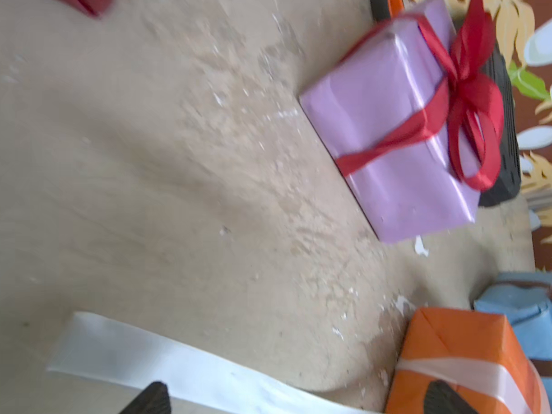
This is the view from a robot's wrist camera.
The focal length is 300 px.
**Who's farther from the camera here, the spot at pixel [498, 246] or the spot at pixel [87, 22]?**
the spot at pixel [498, 246]

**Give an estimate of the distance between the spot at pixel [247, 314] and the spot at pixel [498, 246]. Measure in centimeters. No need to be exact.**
51 centimetres

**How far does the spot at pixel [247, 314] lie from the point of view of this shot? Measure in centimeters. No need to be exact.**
17 centimetres

